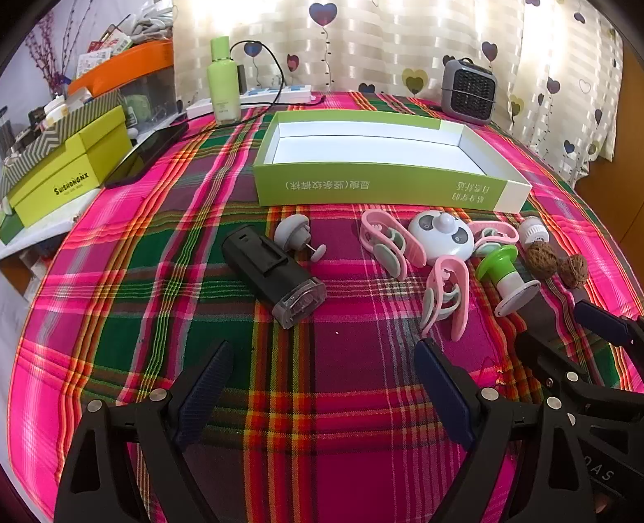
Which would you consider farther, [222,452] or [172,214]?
[172,214]

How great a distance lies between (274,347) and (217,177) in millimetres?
179

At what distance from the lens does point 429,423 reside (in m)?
0.088

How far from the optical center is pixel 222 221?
17.7cm

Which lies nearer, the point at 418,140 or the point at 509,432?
the point at 509,432

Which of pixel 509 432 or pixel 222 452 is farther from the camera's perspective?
pixel 222 452

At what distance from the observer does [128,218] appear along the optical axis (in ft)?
0.628

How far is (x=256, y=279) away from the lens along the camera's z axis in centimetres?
12.1

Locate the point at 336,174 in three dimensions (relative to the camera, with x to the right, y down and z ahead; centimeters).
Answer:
(1.0, -6.0, 16.5)

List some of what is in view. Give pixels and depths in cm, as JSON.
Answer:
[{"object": "power strip", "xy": [297, 94], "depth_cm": 39.8}, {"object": "grey knob", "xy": [291, 232], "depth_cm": 14.0}, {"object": "green bottle", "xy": [222, 82], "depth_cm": 29.2}, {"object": "black phone", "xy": [147, 154], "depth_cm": 26.9}, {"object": "empty green-and-white box", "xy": [382, 187], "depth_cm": 17.5}, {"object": "white panda gadget", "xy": [441, 239], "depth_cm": 14.2}]

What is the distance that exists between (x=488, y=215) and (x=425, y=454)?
194 mm

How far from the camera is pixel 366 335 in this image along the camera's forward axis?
4.70 inches

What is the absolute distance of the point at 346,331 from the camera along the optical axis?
12.1 cm

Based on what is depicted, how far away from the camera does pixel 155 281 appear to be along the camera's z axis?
0.142m

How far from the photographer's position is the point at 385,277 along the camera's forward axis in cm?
14.3

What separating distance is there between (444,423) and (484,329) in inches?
2.77

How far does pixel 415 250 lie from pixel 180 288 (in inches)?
5.64

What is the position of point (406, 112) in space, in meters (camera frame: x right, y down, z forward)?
(0.153, -0.276, 0.391)
